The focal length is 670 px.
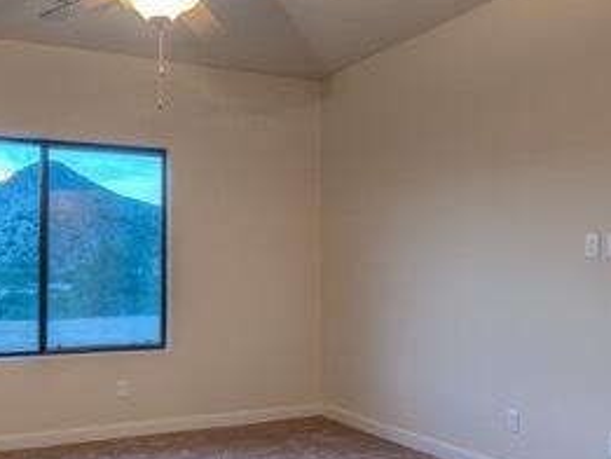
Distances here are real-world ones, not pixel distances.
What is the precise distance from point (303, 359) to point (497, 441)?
69.4 inches

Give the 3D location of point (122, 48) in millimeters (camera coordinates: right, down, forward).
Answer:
(-1286, -1249, 4634)

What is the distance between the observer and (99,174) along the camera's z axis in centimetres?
472

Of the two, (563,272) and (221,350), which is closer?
(563,272)

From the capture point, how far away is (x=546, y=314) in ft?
12.9

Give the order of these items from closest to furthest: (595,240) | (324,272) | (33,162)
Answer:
(595,240) < (33,162) < (324,272)

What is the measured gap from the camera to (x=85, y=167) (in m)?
4.66

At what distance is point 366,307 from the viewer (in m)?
5.11

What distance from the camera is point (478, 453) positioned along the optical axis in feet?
13.8

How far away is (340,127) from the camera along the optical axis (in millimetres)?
5467

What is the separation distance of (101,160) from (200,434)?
211 centimetres

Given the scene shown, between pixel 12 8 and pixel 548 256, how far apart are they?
3.32 m

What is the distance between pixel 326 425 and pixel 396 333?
935 millimetres

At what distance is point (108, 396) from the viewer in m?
4.52

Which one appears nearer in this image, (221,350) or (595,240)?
(595,240)

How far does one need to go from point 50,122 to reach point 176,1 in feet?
7.17

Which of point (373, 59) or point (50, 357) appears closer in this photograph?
point (50, 357)

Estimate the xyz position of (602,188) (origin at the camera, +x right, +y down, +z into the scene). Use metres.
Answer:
(1.41, -0.18, 3.71)

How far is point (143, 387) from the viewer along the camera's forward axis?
15.3 ft

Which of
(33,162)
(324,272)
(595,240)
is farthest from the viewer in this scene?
(324,272)

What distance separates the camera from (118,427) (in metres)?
4.53

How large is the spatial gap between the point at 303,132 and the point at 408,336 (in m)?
1.87

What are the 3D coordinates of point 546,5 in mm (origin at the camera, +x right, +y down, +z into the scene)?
(1214, -1156, 4018)
